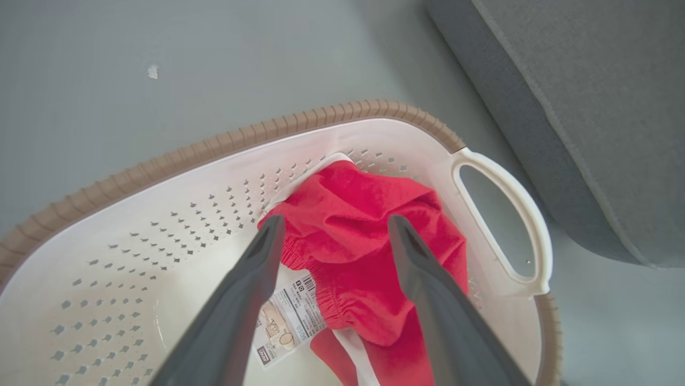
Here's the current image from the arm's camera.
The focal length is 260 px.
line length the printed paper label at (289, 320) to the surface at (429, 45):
476mm
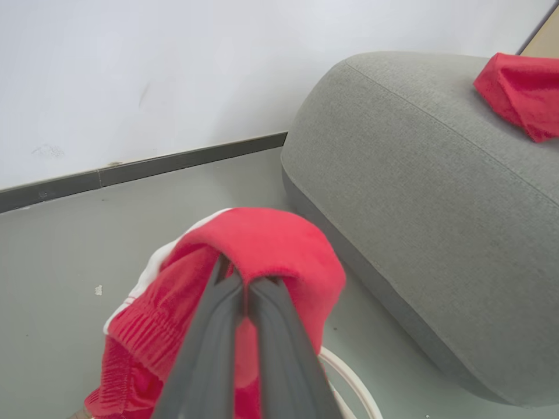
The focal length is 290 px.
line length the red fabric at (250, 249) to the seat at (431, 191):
340mm
